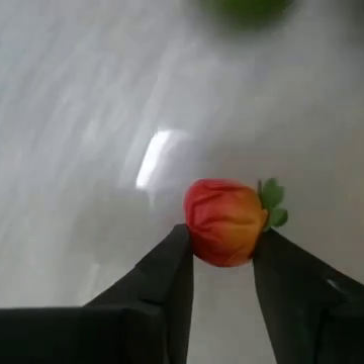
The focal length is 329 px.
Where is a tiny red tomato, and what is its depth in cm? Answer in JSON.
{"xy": [222, 221], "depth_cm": 10.3}
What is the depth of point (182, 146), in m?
0.155
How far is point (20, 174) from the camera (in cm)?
15.8
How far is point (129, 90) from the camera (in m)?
0.154
